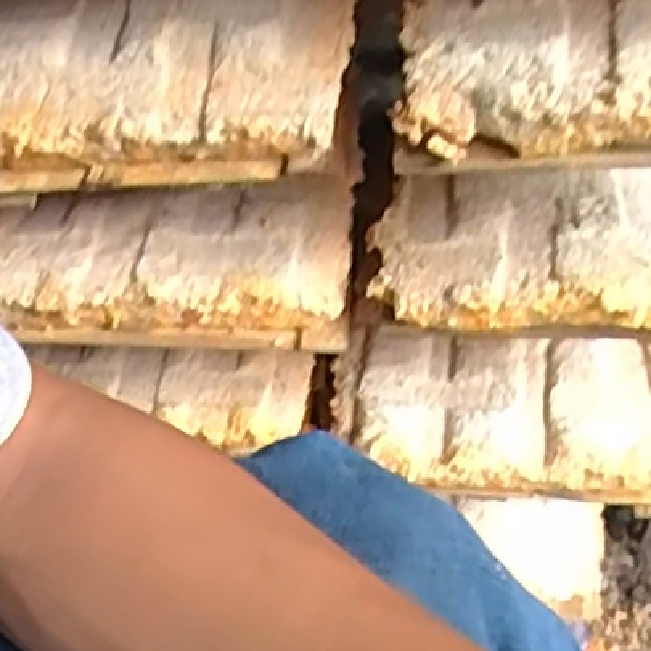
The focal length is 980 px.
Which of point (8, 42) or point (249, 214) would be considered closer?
point (8, 42)

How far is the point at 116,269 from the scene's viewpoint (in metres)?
0.59

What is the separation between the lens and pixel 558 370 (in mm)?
665

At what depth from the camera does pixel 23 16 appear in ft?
1.81

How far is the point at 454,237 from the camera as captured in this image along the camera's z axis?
0.57 metres

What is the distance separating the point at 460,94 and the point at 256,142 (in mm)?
107

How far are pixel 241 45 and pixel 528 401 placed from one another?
29.8 cm

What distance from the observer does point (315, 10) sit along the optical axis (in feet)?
1.78

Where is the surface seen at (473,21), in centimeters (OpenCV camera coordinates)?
(7.4, -15.2, 49.1)

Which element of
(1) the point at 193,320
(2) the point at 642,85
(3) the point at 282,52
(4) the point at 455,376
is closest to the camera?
(2) the point at 642,85

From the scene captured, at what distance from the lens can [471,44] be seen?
48.6 cm

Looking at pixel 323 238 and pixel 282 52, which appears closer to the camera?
pixel 282 52

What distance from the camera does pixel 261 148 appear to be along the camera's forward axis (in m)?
0.51

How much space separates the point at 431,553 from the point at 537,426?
312 millimetres

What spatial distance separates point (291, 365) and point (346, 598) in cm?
43.4

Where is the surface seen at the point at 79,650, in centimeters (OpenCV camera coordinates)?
(-7.1, 9.4, 28.3)

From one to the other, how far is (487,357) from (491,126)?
242mm

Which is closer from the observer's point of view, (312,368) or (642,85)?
(642,85)

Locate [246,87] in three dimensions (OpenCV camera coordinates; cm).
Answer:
(-4.1, -12.4, 51.5)

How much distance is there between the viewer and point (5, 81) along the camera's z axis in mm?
522

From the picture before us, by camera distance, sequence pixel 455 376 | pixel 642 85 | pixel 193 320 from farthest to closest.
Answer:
pixel 455 376 → pixel 193 320 → pixel 642 85

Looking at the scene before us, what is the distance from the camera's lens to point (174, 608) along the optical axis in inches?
10.80

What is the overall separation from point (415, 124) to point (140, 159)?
0.492 feet
